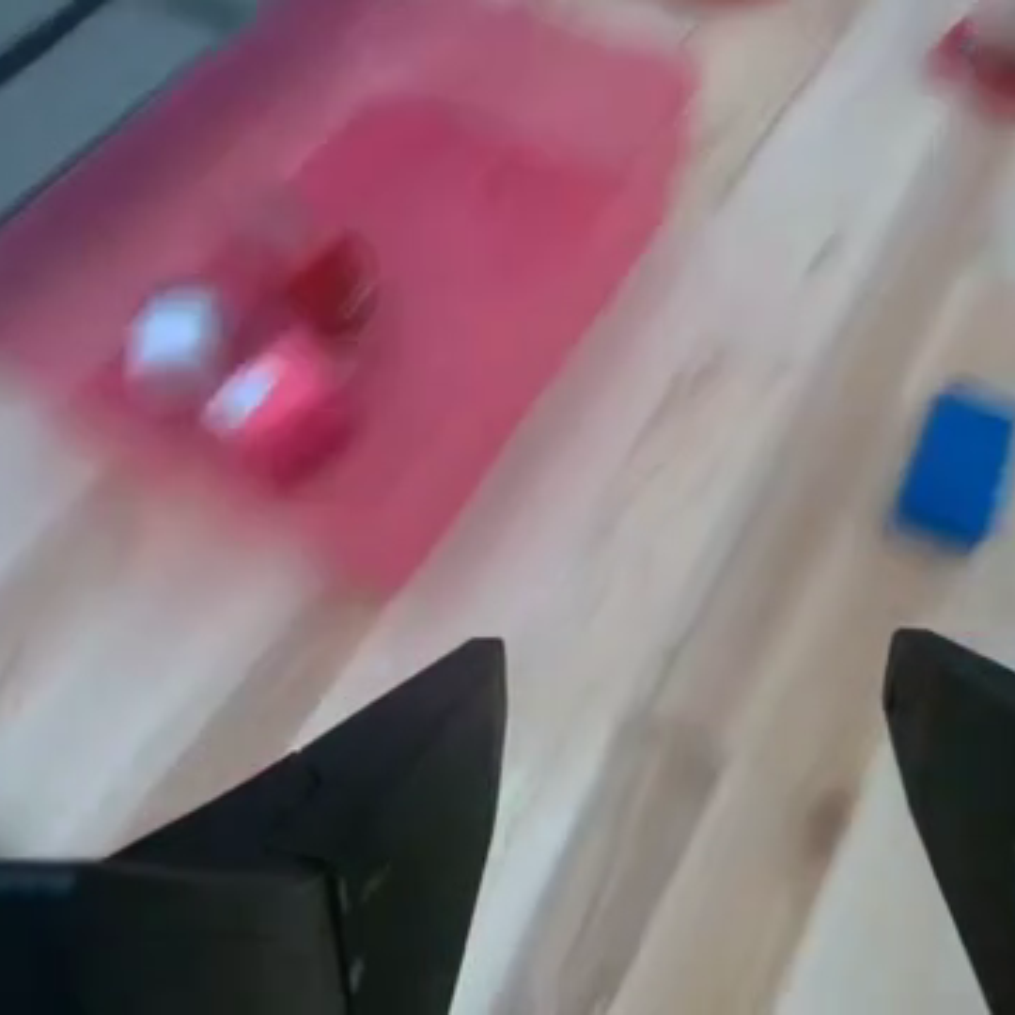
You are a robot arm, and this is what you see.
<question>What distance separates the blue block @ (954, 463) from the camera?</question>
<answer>About 14.0 inches from the camera.</answer>
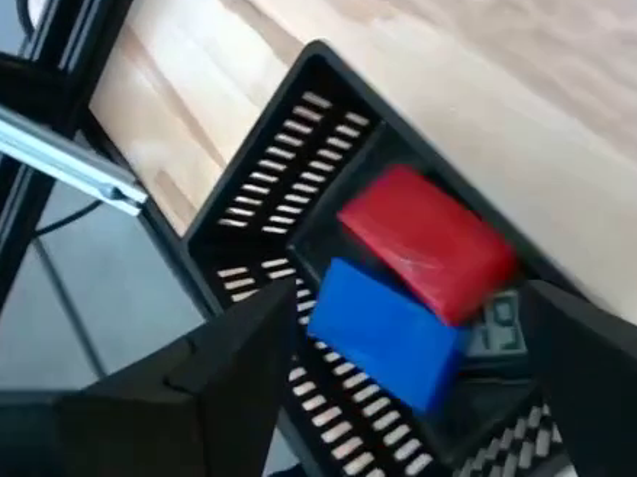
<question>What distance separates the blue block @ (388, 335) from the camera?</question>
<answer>About 7.2 inches from the camera.</answer>
